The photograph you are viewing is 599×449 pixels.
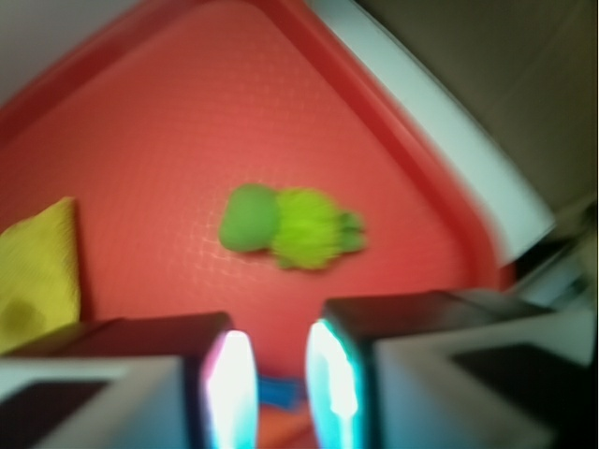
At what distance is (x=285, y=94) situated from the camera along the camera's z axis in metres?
0.207

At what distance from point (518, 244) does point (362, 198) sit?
0.100 metres

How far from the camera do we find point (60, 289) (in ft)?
0.599

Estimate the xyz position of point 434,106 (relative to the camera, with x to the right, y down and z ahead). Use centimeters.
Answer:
(10.2, -8.3, 20.4)

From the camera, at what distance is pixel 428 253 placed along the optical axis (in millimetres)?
180

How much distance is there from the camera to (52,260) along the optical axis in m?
0.187

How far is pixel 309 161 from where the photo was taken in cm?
19.5

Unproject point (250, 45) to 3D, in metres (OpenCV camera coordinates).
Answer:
(-0.025, -0.134, 0.219)

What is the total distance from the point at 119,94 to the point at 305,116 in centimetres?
13.5

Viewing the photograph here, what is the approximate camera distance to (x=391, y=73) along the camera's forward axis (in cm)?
21.1

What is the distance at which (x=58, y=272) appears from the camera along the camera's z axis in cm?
18.5

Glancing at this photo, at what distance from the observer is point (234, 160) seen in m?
0.198

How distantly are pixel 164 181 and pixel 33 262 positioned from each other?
99mm

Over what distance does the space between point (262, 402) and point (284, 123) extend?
0.168 m

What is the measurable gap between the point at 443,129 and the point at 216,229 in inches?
6.33

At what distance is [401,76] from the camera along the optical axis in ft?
0.689

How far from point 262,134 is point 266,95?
0.029 metres

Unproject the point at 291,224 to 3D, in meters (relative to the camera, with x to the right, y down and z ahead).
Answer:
(0.004, -0.002, 0.179)

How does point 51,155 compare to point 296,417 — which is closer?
point 296,417
